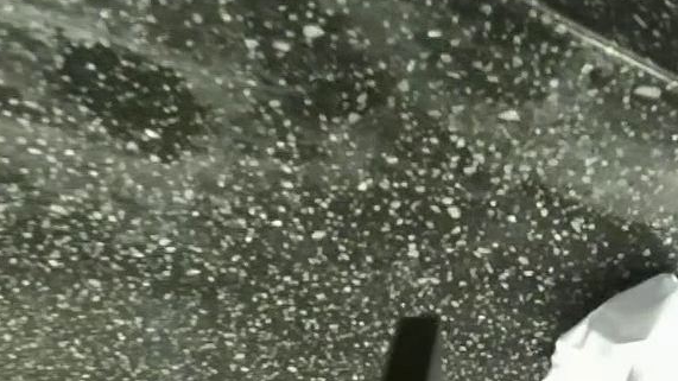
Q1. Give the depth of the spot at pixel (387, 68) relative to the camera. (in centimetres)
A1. Roughly 19.9 centimetres from the viewpoint.

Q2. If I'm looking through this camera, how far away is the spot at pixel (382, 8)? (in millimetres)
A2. That's 187 millimetres.

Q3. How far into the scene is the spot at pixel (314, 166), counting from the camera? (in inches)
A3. Its depth is about 8.9 inches.

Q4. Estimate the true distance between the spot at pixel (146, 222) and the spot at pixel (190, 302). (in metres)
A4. Just about 0.037 metres.

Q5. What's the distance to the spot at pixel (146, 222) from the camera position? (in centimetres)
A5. About 25.7 centimetres from the camera.

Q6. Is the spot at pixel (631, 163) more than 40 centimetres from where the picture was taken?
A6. no

